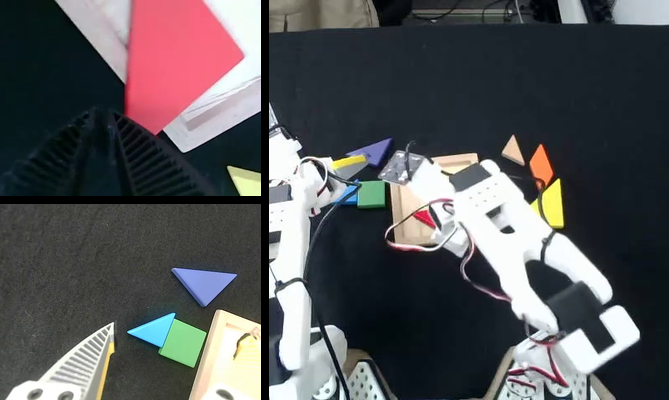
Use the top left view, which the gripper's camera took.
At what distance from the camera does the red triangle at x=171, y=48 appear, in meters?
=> 0.137
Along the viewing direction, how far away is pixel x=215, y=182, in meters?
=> 0.181
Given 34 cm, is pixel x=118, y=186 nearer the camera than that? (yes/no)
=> Yes
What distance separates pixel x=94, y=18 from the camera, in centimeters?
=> 13.0
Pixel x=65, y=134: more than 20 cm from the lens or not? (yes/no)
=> No
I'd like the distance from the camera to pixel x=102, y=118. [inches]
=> 5.5
